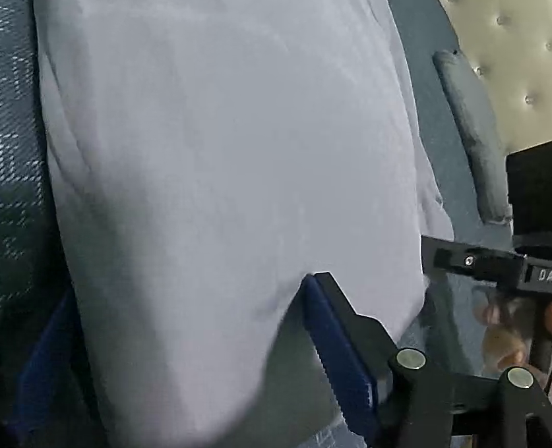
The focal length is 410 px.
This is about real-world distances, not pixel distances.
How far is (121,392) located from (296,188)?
7.6 cm

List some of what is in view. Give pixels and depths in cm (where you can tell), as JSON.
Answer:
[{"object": "light lavender-grey garment", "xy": [212, 47], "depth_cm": 10.6}, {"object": "blue pillow", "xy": [469, 128]}]

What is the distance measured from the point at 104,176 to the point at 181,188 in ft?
0.06

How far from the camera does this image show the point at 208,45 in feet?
0.34

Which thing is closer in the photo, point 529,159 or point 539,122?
point 529,159

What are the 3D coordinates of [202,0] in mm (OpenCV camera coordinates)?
(-20, -66, 106)

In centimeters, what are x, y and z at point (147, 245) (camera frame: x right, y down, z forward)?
(-2.9, 0.5, 8.8)

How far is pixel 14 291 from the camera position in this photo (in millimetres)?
88

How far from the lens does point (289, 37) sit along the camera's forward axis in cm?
13.1

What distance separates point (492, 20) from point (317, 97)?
0.98 meters

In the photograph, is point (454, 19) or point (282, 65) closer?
point (282, 65)

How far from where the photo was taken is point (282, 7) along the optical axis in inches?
5.21

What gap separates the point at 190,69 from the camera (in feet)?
0.33

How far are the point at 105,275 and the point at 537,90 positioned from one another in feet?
3.37

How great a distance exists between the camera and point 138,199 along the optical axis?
0.09m

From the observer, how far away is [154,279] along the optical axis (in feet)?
0.29

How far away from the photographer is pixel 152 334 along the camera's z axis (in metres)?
0.09

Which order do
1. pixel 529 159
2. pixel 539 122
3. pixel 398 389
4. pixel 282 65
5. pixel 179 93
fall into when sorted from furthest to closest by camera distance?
pixel 539 122
pixel 529 159
pixel 282 65
pixel 179 93
pixel 398 389
